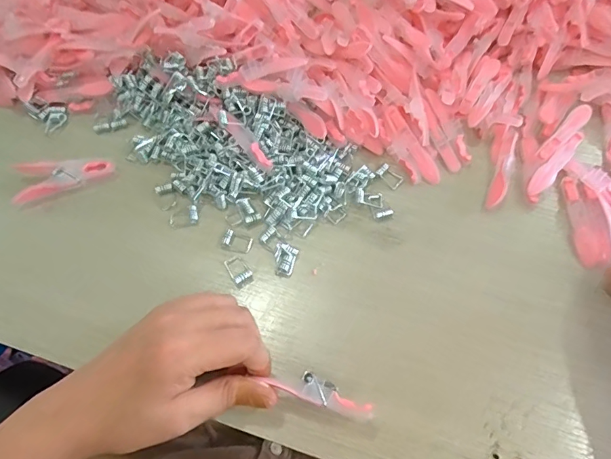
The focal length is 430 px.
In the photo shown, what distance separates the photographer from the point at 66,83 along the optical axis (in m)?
0.38

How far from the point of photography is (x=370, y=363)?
28.4cm

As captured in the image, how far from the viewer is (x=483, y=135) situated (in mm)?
382

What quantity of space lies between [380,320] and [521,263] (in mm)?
119

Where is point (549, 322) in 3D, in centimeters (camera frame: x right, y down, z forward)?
(17.0, 6.5, 29.7)

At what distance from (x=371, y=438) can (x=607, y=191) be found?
10.33 inches

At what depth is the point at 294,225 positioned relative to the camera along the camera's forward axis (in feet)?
1.09

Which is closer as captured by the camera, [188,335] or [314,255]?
[188,335]

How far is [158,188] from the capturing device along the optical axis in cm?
34.5

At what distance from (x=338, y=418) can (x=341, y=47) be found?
307 millimetres

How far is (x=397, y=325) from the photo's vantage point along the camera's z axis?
29.7 centimetres

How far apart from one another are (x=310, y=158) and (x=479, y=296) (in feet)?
0.55

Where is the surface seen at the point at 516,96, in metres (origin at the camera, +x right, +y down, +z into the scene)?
(0.193, -0.121, 0.391)

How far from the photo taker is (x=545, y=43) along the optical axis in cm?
40.8

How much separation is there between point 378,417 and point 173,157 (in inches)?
9.95

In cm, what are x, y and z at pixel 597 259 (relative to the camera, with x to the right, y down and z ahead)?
(21.6, 2.2, 31.7)

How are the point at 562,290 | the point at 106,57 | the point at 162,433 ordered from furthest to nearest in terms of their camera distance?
the point at 106,57 > the point at 562,290 > the point at 162,433

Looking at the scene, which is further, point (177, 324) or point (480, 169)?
point (480, 169)

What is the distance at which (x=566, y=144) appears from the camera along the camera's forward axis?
357mm

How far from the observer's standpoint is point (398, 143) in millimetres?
362

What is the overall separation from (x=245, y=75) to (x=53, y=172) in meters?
0.17

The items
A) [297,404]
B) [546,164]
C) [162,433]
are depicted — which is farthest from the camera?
[546,164]

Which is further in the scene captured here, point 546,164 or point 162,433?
point 546,164
